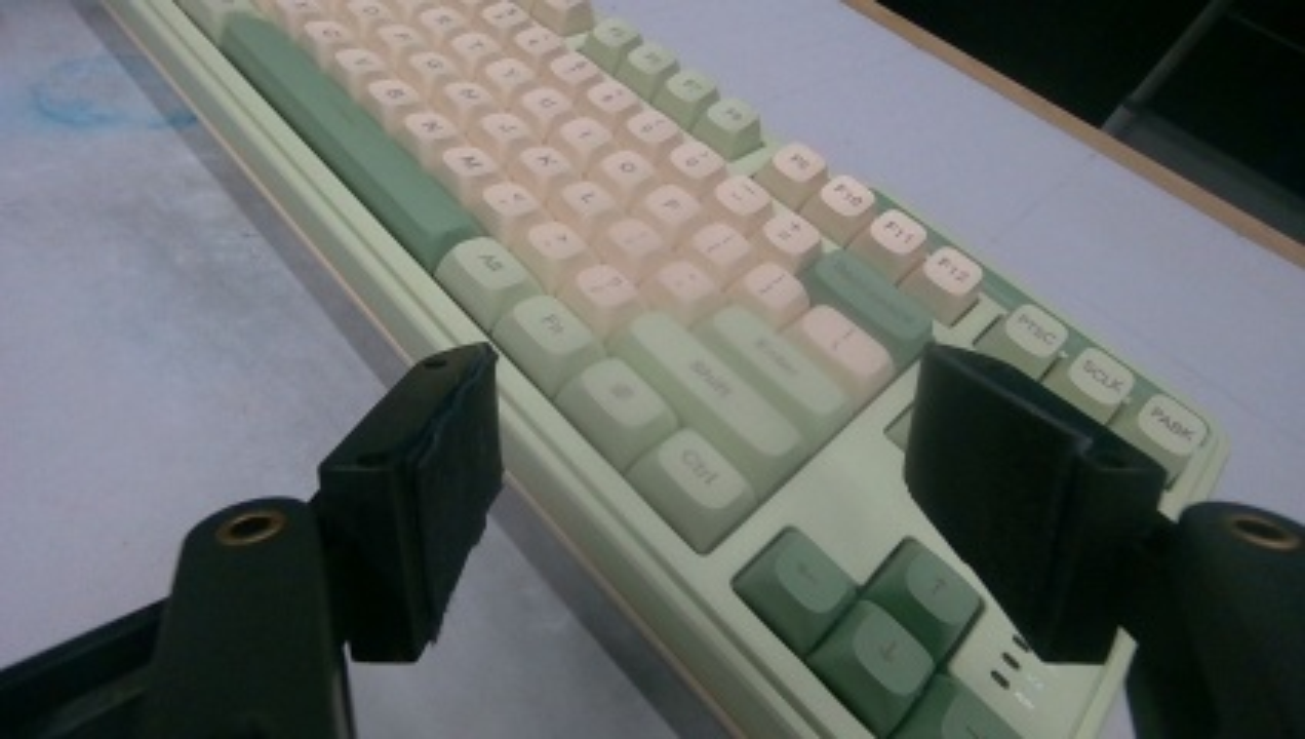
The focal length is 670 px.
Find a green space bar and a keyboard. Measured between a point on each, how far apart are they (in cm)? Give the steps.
Green space bar: at (401, 192), depth: about 17.1 cm
Keyboard: at (558, 207), depth: about 18.2 cm
Difference in the image plane: about 3.9 cm
Depth difference = 18.2 - 17.1 = 1.1 cm
Total distance = sqrt(difference in the image plane^2 + depth difference^2) = sqrt(3.9^2 + 1.1^2) = 4.1 cm
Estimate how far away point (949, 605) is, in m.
0.129
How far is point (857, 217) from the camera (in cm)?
19.5
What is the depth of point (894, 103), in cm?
34.7
